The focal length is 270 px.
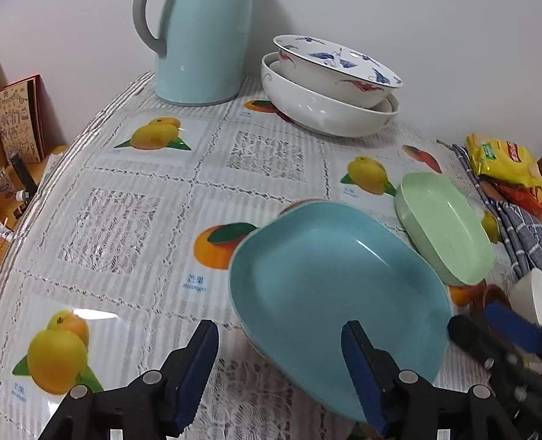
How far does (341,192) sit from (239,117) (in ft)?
0.532

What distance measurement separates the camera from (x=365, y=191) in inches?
10.66

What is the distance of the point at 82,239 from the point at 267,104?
0.961ft

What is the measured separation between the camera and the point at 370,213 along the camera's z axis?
25.3 cm

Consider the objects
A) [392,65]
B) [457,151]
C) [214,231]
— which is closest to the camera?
[214,231]

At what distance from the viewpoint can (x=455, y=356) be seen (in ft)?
0.580

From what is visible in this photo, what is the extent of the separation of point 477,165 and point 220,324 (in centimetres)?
50.5

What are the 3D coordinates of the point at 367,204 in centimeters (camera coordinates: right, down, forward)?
(9.8, -1.8, 25.9)

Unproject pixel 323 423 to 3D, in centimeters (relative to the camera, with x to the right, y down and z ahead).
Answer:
(3.4, 13.1, 13.2)

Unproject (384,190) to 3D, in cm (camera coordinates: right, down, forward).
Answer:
(12.9, -3.7, 28.2)

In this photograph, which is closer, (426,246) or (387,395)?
(387,395)

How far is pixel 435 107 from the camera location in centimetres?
42.5

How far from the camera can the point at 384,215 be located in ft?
0.844

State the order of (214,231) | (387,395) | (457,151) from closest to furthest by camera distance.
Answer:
(387,395), (214,231), (457,151)

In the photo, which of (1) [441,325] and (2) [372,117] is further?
(2) [372,117]

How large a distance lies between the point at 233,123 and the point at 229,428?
304mm

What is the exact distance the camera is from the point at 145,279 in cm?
17.0

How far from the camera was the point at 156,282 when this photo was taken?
0.171 m

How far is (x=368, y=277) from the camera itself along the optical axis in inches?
6.80

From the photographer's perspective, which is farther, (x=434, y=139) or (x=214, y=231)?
(x=434, y=139)

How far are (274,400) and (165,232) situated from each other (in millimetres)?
146

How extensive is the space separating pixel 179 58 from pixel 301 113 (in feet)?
0.553

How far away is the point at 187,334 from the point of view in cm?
15.4
